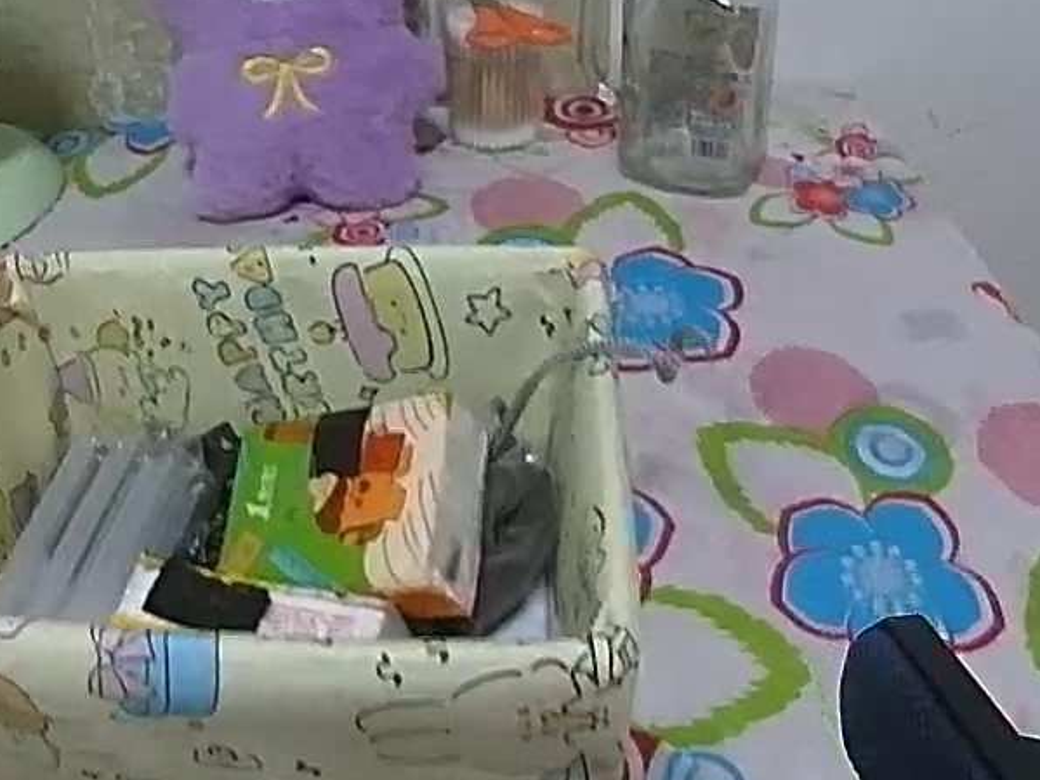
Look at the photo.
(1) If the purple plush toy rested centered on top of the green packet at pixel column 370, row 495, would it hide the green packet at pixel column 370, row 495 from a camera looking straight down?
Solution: Yes.
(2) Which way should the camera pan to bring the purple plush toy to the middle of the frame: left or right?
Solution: Left.
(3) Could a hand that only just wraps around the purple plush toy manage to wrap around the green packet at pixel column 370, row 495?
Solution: Yes.
